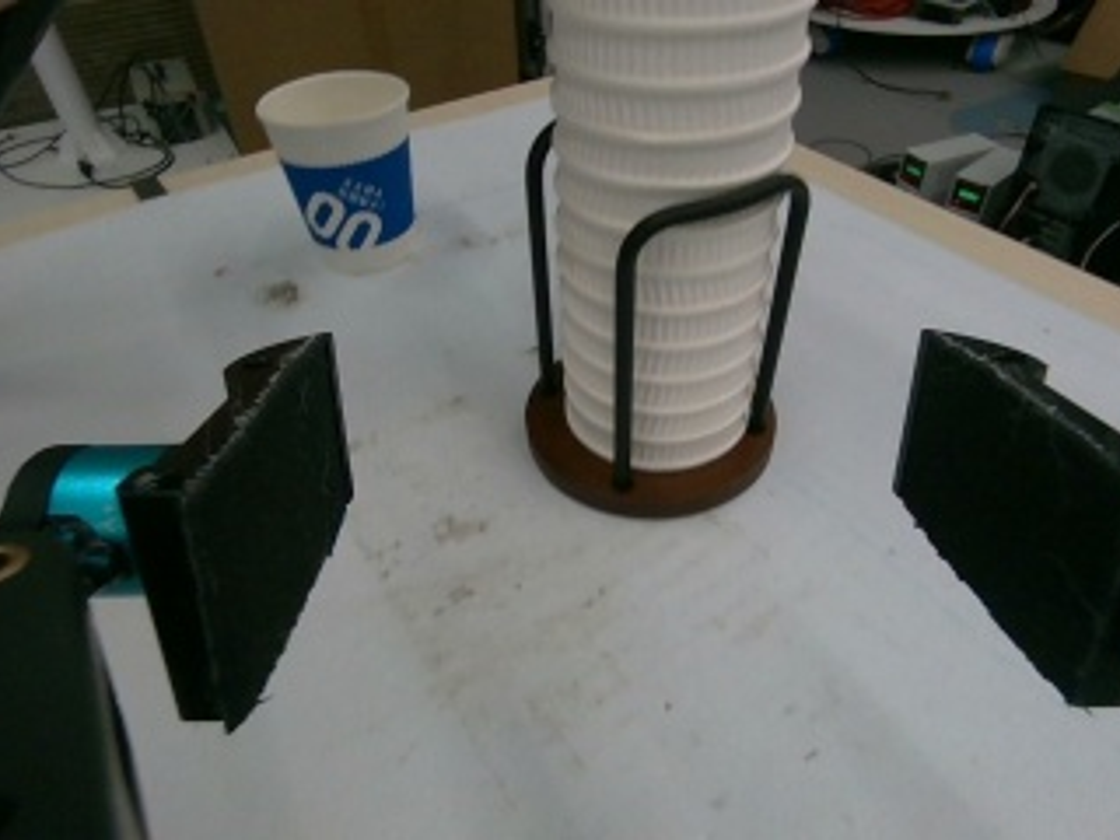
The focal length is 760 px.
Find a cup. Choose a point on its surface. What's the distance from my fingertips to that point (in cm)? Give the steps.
Where the fingertips would meet: pixel (623, 463), depth ≈ 11.2 cm
Cup: pixel (365, 183), depth ≈ 40.5 cm
Forward = object depth - fingertip depth = 40.5 - 11.2 = 29.3 cm
Right of the fingertips ≈ -11.4 cm
Down from the fingertips ≈ -13.2 cm
Straight-line distance = √(forward² + right² + down²) = √(29.3² + (-11.4)² + (-13.2)²) = 34.1 cm
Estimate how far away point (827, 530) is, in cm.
29.0
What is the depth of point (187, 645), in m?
0.074
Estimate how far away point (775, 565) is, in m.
0.279
